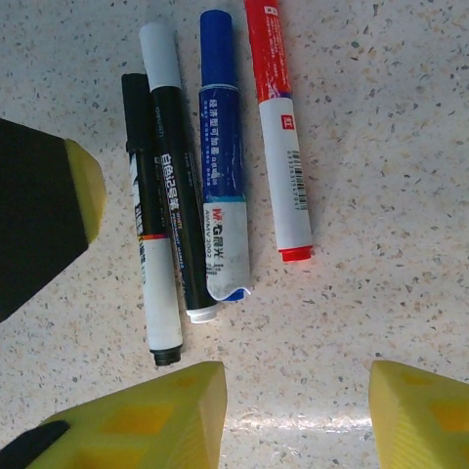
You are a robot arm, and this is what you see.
### Looking at this image, would you say the black pen @ (180,191) sits within 1.9 inches of the gripper's fingertips in a direct line? Yes or no?
no

### Does shifting the blue pen @ (219,98) leftward increase its distance from the gripper? Yes or no?
yes

### In the picture, does the path from the black pen @ (180,191) to the blue pen @ (219,98) go down or up?
up

